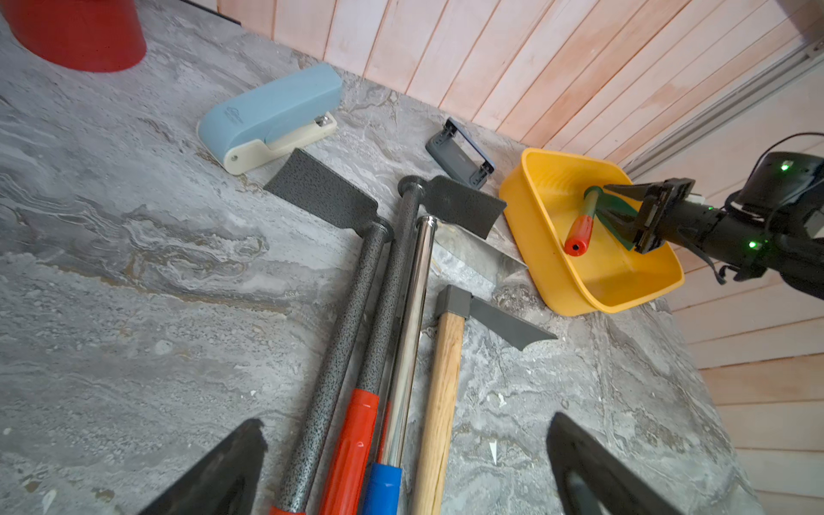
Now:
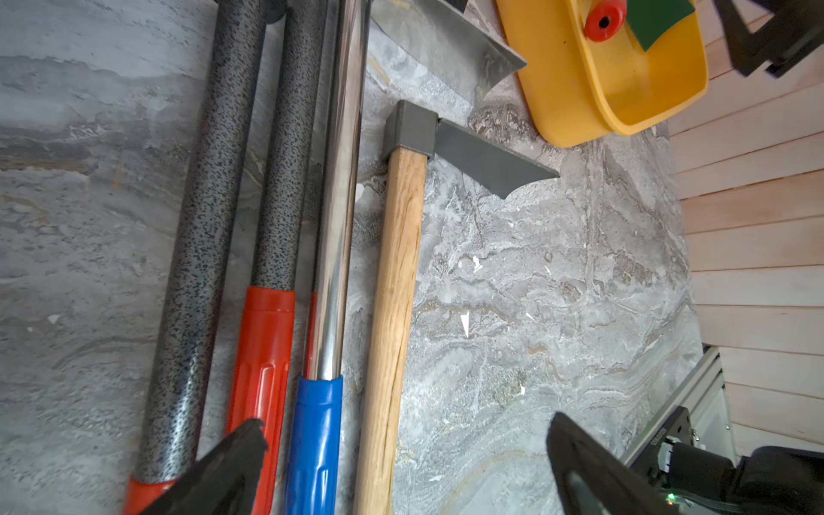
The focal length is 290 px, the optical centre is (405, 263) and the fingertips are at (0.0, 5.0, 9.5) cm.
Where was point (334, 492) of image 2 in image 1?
out of view
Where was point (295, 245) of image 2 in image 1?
[383, 366]
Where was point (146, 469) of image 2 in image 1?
[285, 499]
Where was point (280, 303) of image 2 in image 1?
[371, 402]
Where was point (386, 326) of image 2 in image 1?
[433, 434]
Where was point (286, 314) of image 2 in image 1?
[373, 410]
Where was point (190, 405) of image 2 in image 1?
[315, 460]
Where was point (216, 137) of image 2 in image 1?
[354, 302]
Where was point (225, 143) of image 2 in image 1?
[358, 306]
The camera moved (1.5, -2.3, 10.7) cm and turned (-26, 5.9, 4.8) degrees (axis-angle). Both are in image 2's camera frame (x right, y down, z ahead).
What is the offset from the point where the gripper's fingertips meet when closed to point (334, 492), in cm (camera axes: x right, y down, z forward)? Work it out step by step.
Same point in image 1: out of view, so can't triangulate
Depth by eye ≈ 15.7 cm
Right of the camera ≈ -3.8 cm
Down from the camera ≈ 11.7 cm
Offset = (right, down, depth) - fingertips = (-3.8, 11.7, 15.7) - (0.0, 5.0, 9.5) = (-3.8, 6.7, 6.2) cm
If I closed now, would that point be between the fingertips? no
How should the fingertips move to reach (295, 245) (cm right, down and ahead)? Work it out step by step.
Same point in image 1: (383, 366)
Lens distortion: small
Corrected for the turn = (383, 366) rotated by (26, -5.9, -4.8) degrees = (357, 233)
Disparity in x = 357 - 295 = 62 px
Pixels from centre = 357 - 405 = -48 px
Depth = (focal length · move right - pixels from centre · move ahead) / disparity = (290 · 1.5 - (-48) · 10.7) / 62 = (435 - (-513.6)) / 62 = 948.6 / 62 = 15.3 cm
Right of the camera = (x - centre x) · depth / focal length = (295 - 405) · 15.3 / 290 = -5.8 cm
Down from the camera = (y - centre y) · depth / focal length = (245 - 263) · 15.3 / 290 = -0.9 cm
Offset = (right, down, depth) - fingertips = (-5.8, -0.9, 15.3) - (0.0, 5.0, 9.5) = (-5.8, -5.9, 5.8) cm
If I closed now, would that point be between the fingertips? no
